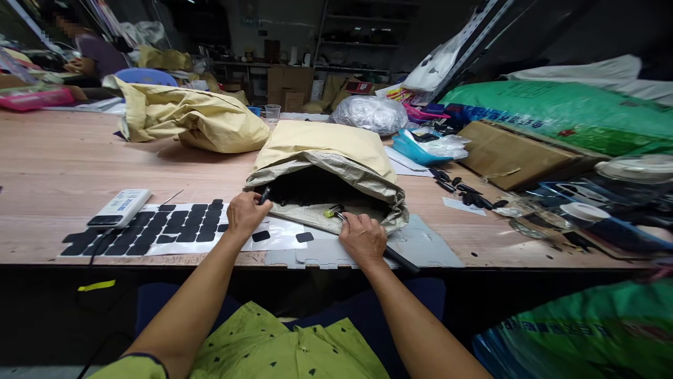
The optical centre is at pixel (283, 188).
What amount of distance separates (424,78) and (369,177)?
3.694ft

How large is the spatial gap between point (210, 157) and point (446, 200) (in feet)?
2.814

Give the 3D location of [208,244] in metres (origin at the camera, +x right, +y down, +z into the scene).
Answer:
(-0.169, 0.168, 0.368)

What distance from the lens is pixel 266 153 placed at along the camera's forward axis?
1.655ft

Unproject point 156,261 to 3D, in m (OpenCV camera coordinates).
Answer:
(-0.259, 0.197, 0.334)

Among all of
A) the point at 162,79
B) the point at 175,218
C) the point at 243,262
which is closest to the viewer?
the point at 243,262

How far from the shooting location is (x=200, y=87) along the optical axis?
2053 mm

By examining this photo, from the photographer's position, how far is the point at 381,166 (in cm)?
42.3

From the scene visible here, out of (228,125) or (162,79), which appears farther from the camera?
(162,79)

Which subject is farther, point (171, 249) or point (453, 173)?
point (453, 173)

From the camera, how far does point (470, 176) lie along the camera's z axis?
0.643 metres

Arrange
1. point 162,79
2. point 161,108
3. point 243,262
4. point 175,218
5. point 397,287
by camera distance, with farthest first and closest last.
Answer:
point 162,79 → point 161,108 → point 175,218 → point 243,262 → point 397,287

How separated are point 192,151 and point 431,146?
38.75 inches

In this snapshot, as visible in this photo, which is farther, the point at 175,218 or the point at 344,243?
the point at 175,218

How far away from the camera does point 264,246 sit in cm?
36.6

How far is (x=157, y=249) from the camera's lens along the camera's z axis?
353 millimetres

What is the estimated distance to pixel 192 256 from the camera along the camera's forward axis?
0.347m

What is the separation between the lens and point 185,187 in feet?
1.676

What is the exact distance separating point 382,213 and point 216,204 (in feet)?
1.569

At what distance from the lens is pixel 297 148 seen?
1.549ft

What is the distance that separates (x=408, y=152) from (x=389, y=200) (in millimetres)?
517

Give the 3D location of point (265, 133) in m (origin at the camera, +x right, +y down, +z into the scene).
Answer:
(-0.077, -0.304, 0.681)

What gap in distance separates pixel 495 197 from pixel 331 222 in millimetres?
631
